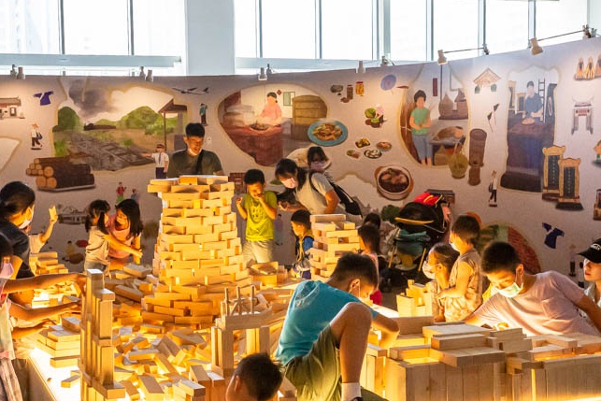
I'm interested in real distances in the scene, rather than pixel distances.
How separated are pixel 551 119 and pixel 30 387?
6408 millimetres

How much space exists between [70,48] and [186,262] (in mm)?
9549

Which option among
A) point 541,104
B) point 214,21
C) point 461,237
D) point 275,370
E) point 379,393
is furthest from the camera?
point 214,21

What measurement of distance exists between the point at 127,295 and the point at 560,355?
125 inches

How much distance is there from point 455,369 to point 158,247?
2.68 metres

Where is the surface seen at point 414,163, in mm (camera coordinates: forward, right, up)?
(10543, 1482, 485)

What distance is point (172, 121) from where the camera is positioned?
1044cm

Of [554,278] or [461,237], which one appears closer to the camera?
[554,278]

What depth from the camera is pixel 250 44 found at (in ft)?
49.7

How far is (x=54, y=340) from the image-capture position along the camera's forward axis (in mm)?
4841

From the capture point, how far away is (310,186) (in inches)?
319

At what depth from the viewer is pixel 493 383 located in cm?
398

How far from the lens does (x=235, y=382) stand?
3.28m

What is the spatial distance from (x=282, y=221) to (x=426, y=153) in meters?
2.22

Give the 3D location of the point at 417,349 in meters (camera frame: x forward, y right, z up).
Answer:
(4.04, 0.59, -0.75)

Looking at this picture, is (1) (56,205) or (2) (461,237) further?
(1) (56,205)

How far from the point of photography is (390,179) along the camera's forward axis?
10.7 meters

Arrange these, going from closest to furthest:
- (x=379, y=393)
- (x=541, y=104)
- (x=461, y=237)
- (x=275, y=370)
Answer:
(x=275, y=370) < (x=379, y=393) < (x=461, y=237) < (x=541, y=104)

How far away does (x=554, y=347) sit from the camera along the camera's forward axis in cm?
418

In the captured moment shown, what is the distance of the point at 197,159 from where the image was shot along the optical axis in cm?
790

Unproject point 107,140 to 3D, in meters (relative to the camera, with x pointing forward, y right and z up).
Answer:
(10.16, -2.46, 0.76)

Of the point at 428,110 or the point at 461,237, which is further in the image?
the point at 428,110

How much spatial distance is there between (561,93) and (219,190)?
4832mm
